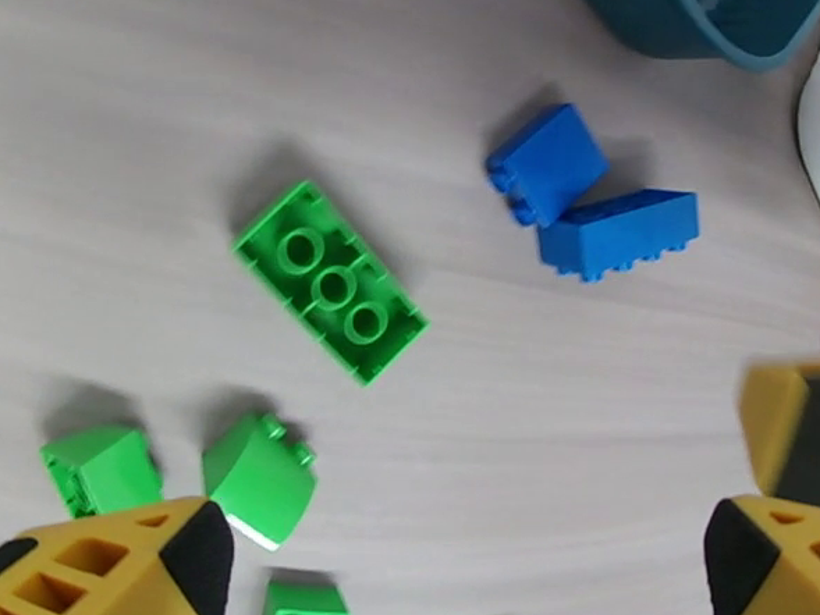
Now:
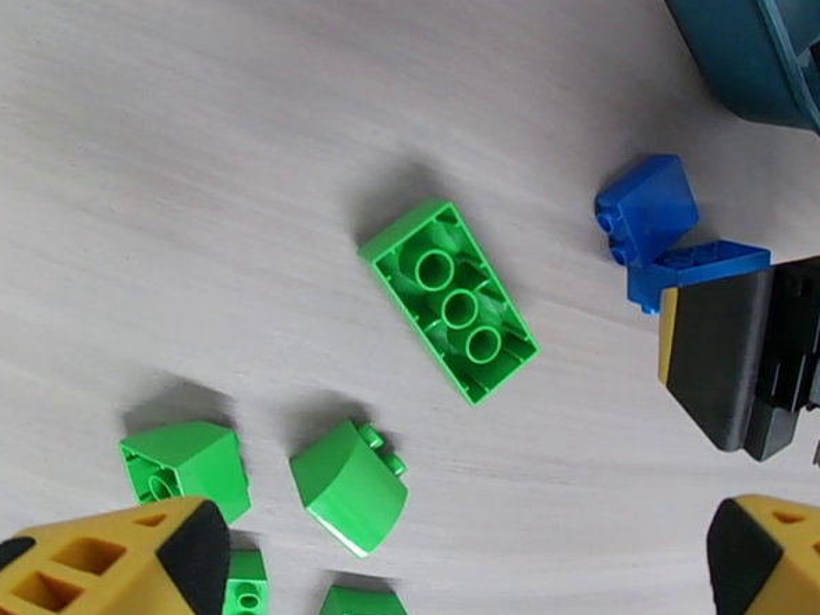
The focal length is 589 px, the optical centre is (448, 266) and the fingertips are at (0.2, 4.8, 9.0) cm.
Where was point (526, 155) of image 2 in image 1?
[401, 123]
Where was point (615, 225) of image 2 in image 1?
[510, 186]
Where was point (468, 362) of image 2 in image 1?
[350, 342]
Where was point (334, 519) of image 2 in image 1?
[242, 513]
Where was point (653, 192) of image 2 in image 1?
[550, 146]
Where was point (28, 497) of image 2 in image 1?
out of view
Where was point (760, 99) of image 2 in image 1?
[666, 40]
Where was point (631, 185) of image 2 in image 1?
[520, 142]
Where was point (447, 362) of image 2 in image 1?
[331, 344]
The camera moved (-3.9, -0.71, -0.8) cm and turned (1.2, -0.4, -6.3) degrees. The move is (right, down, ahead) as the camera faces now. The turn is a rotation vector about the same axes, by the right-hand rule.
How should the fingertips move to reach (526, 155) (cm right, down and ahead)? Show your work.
Same point in image 1: (401, 123)
Lens distortion: small
Corrected for the turn = (401, 123) rotated by (-1.2, 0.4, 6.3) degrees = (421, 132)
Parallax in x = 421 - 526 = -105 px
Pixels from centre = 421 - 448 = -27 px
Depth = (focal length · move right - pixels from centre · move ahead) / parallax = (589 · (-3.9) - (-27) · (-0.8)) / (-105) = (-2297.1 - 21.6) / (-105) = -2318.7 / (-105) = 22.1 cm
Right of the camera ≈ 3.0 cm
Down from the camera ≈ -4.3 cm
Offset = (right, down, depth) - fingertips = (3.0, -4.3, 22.1) - (0.2, 4.8, 9.0) = (2.8, -9.1, 13.1) cm
Would the fingertips close on that exact spot? no
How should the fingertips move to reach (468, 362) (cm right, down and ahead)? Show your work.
Same point in image 1: (350, 342)
Lens distortion: small
Corrected for the turn = (350, 342) rotated by (-1.2, 0.4, 6.3) degrees = (346, 343)
Parallax in x = 346 - 468 = -122 px
Pixels from centre = 346 - 448 = -102 px
Depth = (focal length · move right - pixels from centre · move ahead) / parallax = (589 · (-3.9) - (-102) · (-0.8)) / (-122) = (-2297.1 - 81.6) / (-122) = -2378.7 / (-122) = 19.5 cm
Right of the camera = (x - centre x) · depth / focal length = (468 - 448) · 19.5 / 589 = 0.7 cm
Down from the camera = (y - centre y) · depth / focal length = (362 - 266) · 19.5 / 589 = 3.2 cm
Offset = (right, down, depth) - fingertips = (0.7, 3.2, 19.5) - (0.2, 4.8, 9.0) = (0.5, -1.6, 10.5) cm
Would the fingertips close on that exact spot? no
